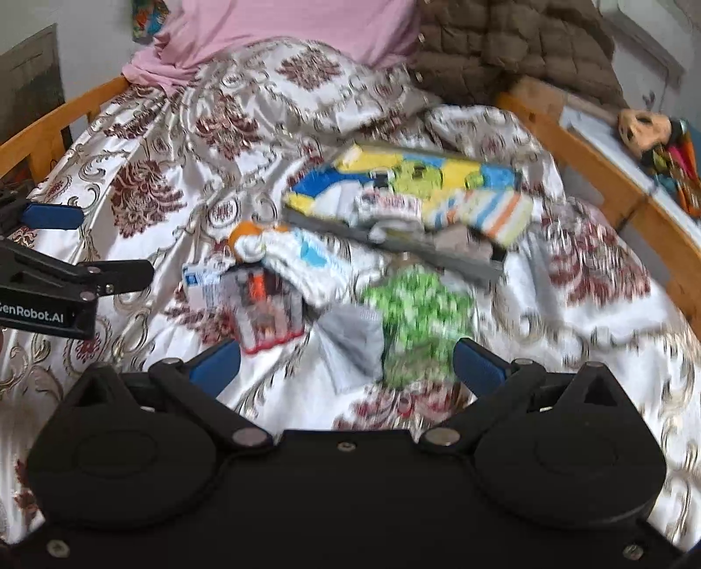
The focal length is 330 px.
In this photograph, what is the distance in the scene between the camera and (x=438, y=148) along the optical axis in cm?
82.5

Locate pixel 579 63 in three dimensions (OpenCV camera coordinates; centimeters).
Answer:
(66.0, -66.4, 60.1)

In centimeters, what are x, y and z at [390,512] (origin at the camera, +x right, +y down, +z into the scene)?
(0.6, 3.6, 4.3)

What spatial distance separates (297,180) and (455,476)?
717 millimetres

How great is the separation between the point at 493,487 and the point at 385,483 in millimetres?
19

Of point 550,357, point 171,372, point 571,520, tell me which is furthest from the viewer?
point 550,357

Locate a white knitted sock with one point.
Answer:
(307, 263)

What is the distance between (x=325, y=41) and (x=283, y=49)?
163mm

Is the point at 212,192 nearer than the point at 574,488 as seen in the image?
No

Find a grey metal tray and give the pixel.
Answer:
(438, 256)

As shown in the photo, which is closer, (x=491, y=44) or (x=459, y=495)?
(x=459, y=495)

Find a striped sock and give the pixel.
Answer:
[491,215]

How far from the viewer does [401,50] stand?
958mm

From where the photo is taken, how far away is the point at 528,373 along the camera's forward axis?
8.6cm

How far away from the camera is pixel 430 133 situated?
0.839 metres

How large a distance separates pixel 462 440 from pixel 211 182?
27.83 inches

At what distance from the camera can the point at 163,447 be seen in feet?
0.165

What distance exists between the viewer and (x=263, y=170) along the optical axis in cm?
67.8

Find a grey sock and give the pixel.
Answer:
(355,342)

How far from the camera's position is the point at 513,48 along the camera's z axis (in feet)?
1.842

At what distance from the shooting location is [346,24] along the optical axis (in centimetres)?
87.4
